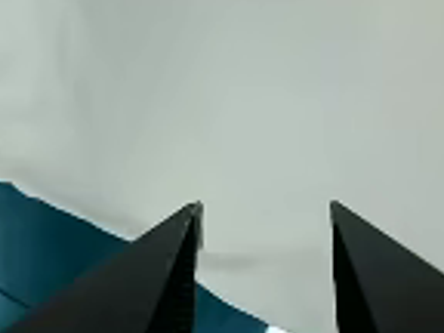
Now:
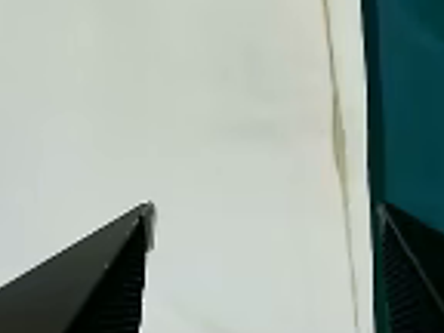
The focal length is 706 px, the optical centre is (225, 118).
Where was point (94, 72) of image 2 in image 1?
[337, 62]
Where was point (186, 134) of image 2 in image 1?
[406, 145]
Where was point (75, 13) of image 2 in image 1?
[341, 6]
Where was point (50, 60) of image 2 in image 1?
[298, 37]
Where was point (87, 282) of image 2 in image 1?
on the gripper
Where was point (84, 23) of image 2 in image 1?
[347, 17]
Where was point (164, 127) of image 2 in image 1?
[386, 133]
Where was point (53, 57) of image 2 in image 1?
[302, 35]
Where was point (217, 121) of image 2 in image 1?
[442, 145]
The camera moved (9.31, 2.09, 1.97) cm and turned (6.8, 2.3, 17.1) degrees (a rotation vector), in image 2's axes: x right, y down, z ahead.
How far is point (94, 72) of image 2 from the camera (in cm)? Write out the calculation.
Same point in image 1: (337, 62)
Lens distortion: small
Without the rotation = (337, 62) rotated by (-6.8, -2.3, -17.1) degrees = (299, 119)
Shift in x = 299 - 94 = 205 px
Pixels from centre = 299 - 225 = 74 px
Depth = (focal length * move right - pixels from centre * move ahead) / shift = (706 * 9.31 - 74 * 1.97) / 205 = (6572.86 - 145.78) / 205 = 6427.08 / 205 = 31.4 cm
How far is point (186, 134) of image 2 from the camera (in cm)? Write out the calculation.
Same point in image 1: (406, 145)
Lens distortion: small
Without the rotation = (406, 145) rotated by (-6.8, -2.3, -17.1) degrees = (390, 177)
Shift in x = 390 - 186 = 204 px
Pixels from centre = 390 - 225 = 165 px
Depth = (focal length * move right - pixels from centre * move ahead) / shift = (706 * 9.31 - 165 * 1.97) / 204 = (6572.86 - 325.05) / 204 = 6247.81 / 204 = 30.6 cm
